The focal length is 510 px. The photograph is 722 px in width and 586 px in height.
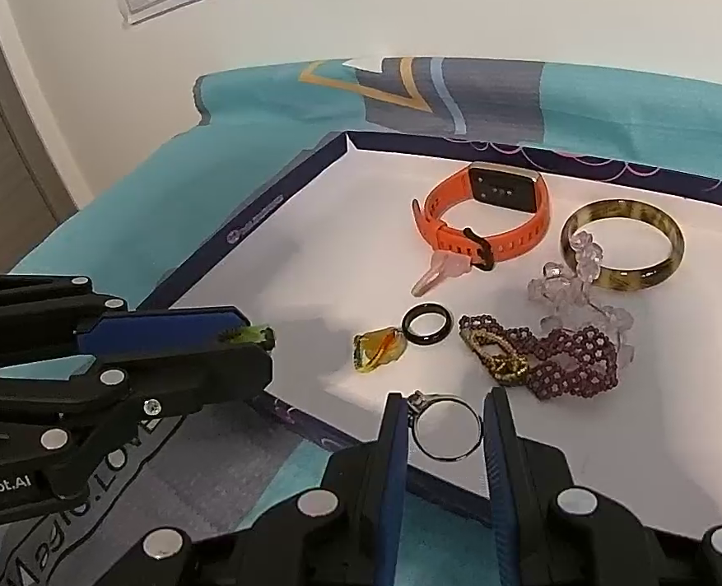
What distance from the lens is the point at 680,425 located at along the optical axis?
0.499ft

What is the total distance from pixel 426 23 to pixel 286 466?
0.338 m

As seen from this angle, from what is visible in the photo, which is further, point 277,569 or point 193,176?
point 193,176

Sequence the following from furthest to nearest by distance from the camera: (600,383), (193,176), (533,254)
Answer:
(193,176) → (533,254) → (600,383)

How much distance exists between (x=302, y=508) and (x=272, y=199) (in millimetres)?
247

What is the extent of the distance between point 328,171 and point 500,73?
0.472ft

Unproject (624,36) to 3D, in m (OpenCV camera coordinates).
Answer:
(0.167, -0.171, 0.267)

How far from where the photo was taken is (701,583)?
0.056 metres

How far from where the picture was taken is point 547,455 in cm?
9.3

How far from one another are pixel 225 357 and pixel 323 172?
21.1cm

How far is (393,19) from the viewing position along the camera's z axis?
0.376 metres

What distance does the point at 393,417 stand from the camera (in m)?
0.113

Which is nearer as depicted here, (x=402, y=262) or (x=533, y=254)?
(x=533, y=254)

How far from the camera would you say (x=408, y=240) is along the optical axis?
274mm

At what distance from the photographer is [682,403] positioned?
0.158m

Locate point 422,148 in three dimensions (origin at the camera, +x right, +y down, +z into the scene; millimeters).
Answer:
(37, -90, 305)

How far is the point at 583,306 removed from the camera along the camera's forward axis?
195 millimetres
